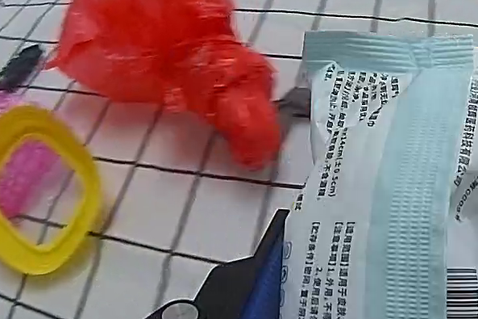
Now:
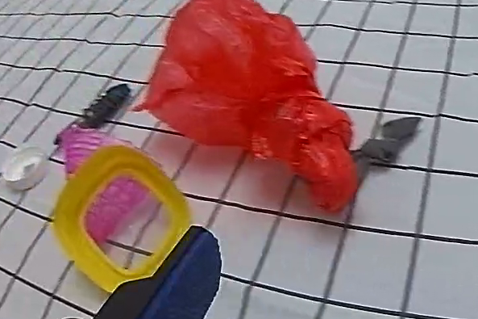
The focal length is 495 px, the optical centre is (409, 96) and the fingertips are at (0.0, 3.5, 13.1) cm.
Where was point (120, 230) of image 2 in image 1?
[32, 202]
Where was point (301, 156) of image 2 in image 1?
[218, 106]
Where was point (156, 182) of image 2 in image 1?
[65, 145]
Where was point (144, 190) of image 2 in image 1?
[54, 157]
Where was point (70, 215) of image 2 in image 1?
out of view
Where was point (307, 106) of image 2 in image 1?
[224, 51]
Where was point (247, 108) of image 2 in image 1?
[160, 56]
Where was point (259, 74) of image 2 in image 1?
[172, 18]
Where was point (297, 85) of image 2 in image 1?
[212, 28]
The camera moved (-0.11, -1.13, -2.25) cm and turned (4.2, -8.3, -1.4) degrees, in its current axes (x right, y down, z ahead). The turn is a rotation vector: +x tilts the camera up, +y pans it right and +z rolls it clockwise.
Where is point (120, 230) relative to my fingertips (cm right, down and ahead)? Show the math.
Same point in image 1: (32, 202)
Lens distortion: too large to triangulate
Estimated depth ≈ 25.0 cm
Right of the camera ≈ -17.1 cm
Down from the camera ≈ 7.9 cm
From the fingertips = (right, down, depth) - fingertips = (-17.1, 7.9, 25.0) - (0.0, 3.5, 13.1) = (-17.1, 4.4, 11.9) cm
Is that point where the fingertips would close? no
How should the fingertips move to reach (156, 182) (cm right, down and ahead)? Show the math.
Same point in image 1: (65, 145)
Lens distortion: too large to triangulate
Estimated depth ≈ 23.8 cm
Right of the camera ≈ -13.6 cm
Down from the camera ≈ 4.6 cm
From the fingertips = (right, down, depth) - fingertips = (-13.6, 4.6, 23.8) - (0.0, 3.5, 13.1) = (-13.6, 1.1, 10.7) cm
Is that point where the fingertips would close? no
